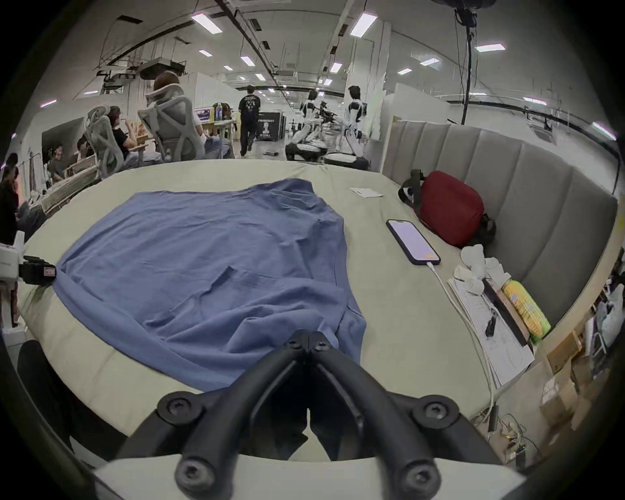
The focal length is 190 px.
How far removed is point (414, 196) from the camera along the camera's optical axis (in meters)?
0.49

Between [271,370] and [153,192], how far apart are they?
67.9 centimetres

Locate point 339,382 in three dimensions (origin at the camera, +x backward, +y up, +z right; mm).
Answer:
(-62, -53, 11)

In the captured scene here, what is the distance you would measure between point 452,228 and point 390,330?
36.4 centimetres

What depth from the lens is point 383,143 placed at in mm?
2632

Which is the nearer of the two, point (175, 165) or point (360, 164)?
point (175, 165)

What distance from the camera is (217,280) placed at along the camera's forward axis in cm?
22.6

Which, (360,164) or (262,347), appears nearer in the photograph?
(262,347)

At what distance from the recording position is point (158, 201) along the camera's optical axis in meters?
0.41

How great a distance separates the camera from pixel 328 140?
344.5cm

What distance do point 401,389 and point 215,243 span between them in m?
0.34

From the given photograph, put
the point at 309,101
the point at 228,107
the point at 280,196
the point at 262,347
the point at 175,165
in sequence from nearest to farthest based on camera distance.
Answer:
the point at 262,347
the point at 280,196
the point at 175,165
the point at 228,107
the point at 309,101

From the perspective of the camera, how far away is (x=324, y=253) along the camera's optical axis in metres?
0.30

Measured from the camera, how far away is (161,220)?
32.3 cm

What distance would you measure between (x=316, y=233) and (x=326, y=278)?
3.82 inches

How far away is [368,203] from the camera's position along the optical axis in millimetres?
533

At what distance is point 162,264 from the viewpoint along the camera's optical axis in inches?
8.90

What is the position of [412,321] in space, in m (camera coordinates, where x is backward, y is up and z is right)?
(-0.210, -0.094, 0.131)

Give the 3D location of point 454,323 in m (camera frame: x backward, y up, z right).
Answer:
(-0.206, -0.108, 0.208)

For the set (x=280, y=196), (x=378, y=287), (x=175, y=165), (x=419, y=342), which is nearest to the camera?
(x=419, y=342)

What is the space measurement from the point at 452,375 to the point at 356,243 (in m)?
0.27

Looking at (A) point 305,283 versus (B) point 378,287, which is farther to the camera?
(B) point 378,287

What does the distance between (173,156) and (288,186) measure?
119.5cm
